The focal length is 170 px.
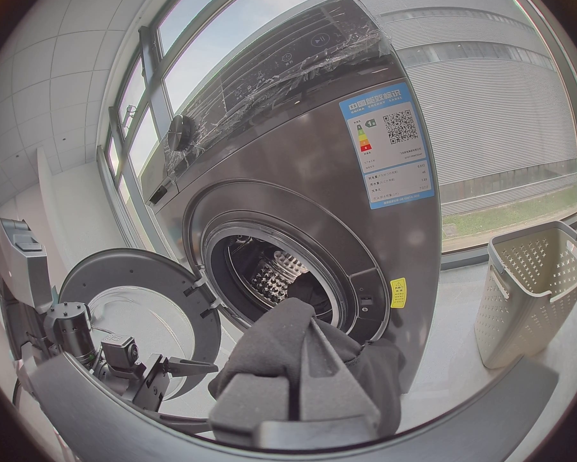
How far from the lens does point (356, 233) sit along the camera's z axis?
0.179 metres

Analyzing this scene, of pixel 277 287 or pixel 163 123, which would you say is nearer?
pixel 277 287

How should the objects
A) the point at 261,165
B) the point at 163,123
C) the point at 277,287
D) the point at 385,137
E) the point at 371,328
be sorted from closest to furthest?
the point at 385,137 < the point at 261,165 < the point at 371,328 < the point at 277,287 < the point at 163,123

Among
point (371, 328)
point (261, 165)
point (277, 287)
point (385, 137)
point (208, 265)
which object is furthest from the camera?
point (277, 287)

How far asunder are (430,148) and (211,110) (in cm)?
25.7

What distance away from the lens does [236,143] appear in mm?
187

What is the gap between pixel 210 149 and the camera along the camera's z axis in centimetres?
20.5

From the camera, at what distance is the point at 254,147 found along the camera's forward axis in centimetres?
18.1

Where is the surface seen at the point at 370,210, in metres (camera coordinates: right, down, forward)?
(0.085, -0.021, 0.160)

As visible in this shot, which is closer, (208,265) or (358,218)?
(358,218)

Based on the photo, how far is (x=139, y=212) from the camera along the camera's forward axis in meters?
1.913

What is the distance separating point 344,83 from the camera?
4.52 inches

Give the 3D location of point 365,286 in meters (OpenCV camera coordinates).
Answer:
(0.106, 0.077, 0.211)

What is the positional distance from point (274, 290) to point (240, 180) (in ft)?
1.298

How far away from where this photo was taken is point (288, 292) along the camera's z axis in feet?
1.600

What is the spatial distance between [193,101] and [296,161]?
20.0 centimetres

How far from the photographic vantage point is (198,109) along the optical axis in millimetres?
188

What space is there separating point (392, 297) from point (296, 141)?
22.9cm

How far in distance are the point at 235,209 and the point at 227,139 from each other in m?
0.105

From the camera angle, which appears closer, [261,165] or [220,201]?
[261,165]

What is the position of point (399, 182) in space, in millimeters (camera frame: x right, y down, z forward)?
(106, -45, 136)

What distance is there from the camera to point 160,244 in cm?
204.8

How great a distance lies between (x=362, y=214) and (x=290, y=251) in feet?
0.358
